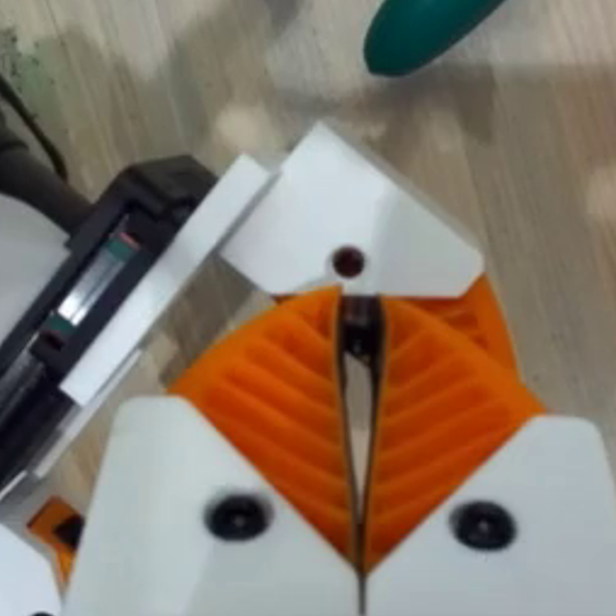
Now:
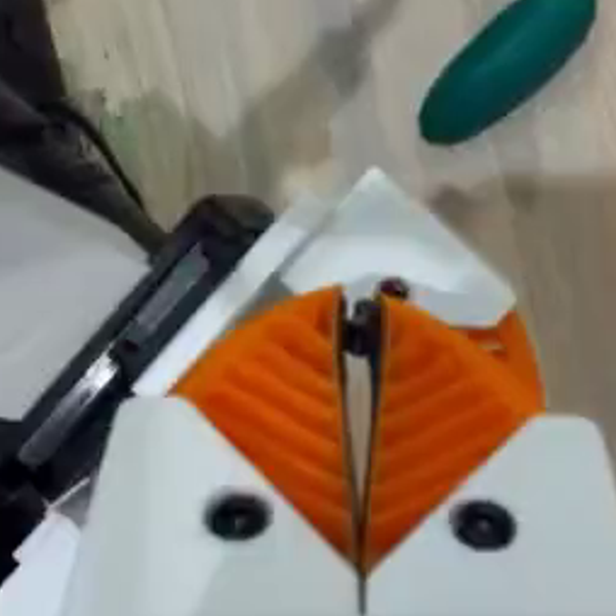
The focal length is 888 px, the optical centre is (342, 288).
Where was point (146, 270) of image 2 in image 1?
[66, 254]
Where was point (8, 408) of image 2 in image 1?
out of view
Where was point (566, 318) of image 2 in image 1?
[527, 256]
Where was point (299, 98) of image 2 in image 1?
[231, 29]
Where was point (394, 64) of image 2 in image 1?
out of view
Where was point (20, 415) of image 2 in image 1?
out of view
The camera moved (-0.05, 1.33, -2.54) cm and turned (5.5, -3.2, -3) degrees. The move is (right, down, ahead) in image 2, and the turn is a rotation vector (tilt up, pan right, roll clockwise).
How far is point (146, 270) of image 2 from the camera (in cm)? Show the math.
Match in image 1: (66, 254)
Lens distortion: small
With the camera's turn undone = (66, 254) rotated by (-5.5, 3.2, 3) degrees = (119, 326)
Disparity in y = 326 - 270 = 56 px
Pixels from centre = 326 - 288 = 38 px
Depth = (focal length · move down - pixels from centre · move ahead) / disparity = (888 · 1.33 - 38 · (-2.54)) / 56 = (1181.04 - (-96.52)) / 56 = 1277.56 / 56 = 22.8 cm
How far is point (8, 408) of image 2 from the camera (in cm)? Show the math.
Match in image 1: out of view, so can't triangulate
Depth by eye ≈ 22.6 cm
